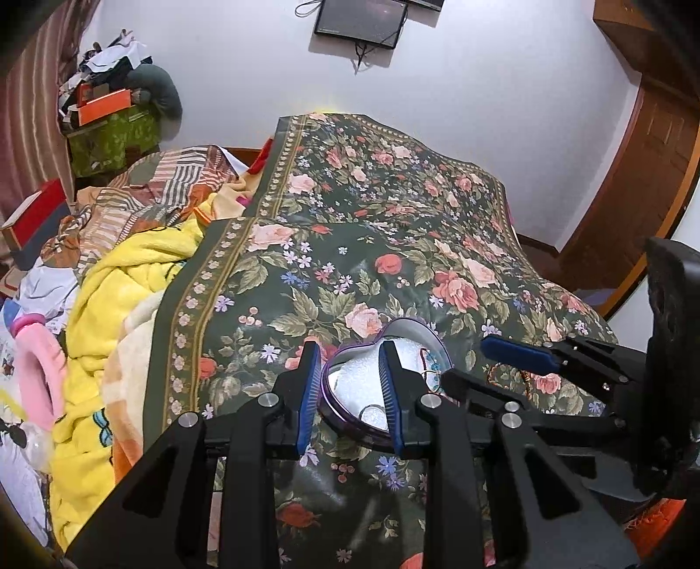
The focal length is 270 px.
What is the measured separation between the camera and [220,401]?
15.7 cm

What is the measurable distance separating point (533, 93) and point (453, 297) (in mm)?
1743

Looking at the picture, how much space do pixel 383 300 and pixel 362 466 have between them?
0.15 m

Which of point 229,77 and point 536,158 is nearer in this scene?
point 229,77

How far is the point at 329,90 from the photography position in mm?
1136

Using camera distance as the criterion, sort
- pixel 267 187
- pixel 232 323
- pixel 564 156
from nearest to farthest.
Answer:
pixel 232 323, pixel 267 187, pixel 564 156

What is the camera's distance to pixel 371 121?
0.72 m

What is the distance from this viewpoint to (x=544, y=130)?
1.22 metres

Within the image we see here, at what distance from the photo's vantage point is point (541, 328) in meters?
0.28

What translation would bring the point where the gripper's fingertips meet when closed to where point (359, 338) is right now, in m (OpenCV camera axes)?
(0.007, 0.013, 0.096)

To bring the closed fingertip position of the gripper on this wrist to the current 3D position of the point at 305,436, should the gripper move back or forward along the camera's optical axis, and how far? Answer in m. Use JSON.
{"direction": "back", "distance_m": 0.058}

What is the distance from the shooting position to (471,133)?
130.6 cm

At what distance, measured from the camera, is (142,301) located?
0.689ft

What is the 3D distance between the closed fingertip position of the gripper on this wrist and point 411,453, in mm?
69

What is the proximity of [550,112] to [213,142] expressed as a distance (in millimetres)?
2127

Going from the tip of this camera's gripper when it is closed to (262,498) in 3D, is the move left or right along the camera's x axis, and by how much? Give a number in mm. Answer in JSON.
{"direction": "left", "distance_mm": 19}

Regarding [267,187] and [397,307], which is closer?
[397,307]

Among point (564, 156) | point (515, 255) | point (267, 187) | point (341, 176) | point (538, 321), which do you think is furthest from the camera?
point (564, 156)

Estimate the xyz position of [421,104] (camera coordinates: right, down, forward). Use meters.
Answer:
(0.384, -0.964, 1.198)

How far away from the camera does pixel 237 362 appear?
176 mm

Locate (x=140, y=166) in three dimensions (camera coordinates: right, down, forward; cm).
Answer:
(-76.6, -41.9, 68.1)

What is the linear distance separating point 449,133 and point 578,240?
55.77 inches

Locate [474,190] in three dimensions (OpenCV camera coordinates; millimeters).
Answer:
(375, -278, 724)

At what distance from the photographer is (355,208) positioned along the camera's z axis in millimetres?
526

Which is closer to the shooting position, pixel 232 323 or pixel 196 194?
pixel 232 323

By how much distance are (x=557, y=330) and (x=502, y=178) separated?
5.336 ft

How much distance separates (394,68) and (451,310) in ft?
4.54
